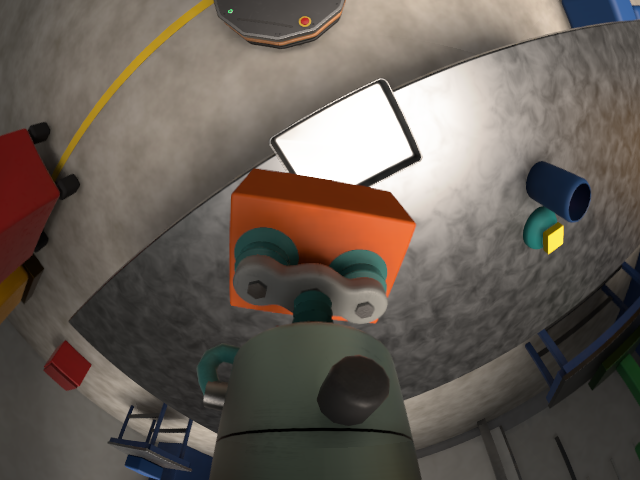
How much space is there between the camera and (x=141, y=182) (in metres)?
1.301

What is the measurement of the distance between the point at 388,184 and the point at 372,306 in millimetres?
406

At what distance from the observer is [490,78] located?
0.374m

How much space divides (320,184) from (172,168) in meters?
1.442

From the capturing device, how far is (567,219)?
1.227ft

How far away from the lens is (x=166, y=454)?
79.37 inches

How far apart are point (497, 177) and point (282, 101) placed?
102.8 centimetres

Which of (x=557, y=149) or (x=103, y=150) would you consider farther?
(x=103, y=150)

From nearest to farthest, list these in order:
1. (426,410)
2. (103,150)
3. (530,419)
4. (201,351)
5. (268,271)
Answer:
(268,271)
(201,351)
(103,150)
(426,410)
(530,419)

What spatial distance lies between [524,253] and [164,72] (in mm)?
1701

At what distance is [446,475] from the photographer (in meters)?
3.004

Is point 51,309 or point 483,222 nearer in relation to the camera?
point 483,222

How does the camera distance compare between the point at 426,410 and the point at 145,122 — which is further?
the point at 426,410

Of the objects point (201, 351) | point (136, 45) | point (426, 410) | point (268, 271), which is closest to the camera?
point (268, 271)

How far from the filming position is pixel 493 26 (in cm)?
89.9

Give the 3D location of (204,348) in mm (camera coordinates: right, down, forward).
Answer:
(-349, 328, 703)

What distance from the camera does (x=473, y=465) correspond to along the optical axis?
9.483 ft

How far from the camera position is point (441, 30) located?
0.953 meters

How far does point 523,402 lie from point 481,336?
495.5cm

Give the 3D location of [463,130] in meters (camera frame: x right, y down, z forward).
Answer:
(0.276, -0.211, 0.429)

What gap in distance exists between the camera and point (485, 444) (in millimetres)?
2874

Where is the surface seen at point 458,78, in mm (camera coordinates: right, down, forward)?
(256, -299, 381)

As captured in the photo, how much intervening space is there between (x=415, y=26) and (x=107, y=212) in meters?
2.135
